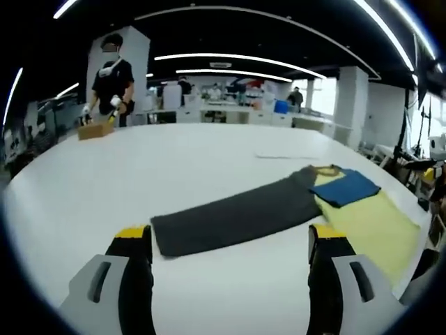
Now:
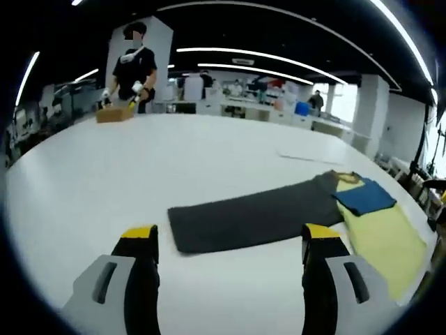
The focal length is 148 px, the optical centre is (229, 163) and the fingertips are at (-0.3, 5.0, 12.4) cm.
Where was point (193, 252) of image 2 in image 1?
[176, 255]
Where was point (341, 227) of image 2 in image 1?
[319, 220]
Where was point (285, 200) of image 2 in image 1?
[262, 199]
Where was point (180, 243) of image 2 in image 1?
[164, 248]
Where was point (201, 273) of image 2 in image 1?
[185, 273]
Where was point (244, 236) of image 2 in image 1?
[225, 237]
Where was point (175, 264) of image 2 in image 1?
[160, 268]
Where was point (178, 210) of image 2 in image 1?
[162, 218]
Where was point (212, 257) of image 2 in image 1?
[197, 258]
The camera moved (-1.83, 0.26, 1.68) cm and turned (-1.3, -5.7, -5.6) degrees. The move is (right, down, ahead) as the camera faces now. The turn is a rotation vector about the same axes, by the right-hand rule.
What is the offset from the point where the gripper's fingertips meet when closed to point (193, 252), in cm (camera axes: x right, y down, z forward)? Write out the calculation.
Same point in image 1: (176, 255)
Lens distortion: too large to triangulate
Depth by eye ≈ 15.6 cm
Right of the camera ≈ -4.5 cm
Down from the camera ≈ 10.9 cm
From the fingertips = (right, down, depth) − fingertips = (-4.5, 10.9, 15.6) − (-0.3, 5.0, 12.4) = (-4.2, 5.9, 3.2) cm
Between the fingers? no
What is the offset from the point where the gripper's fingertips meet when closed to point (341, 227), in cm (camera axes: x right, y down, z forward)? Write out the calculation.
Same point in image 1: (319, 220)
Lens distortion: too large to triangulate
Depth by eye ≈ 19.7 cm
Right of the camera ≈ 20.7 cm
Down from the camera ≈ 11.7 cm
From the fingertips = (right, down, depth) − fingertips = (20.7, 11.7, 19.7) − (-0.3, 5.0, 12.4) = (21.0, 6.7, 7.3) cm
Between the fingers? no
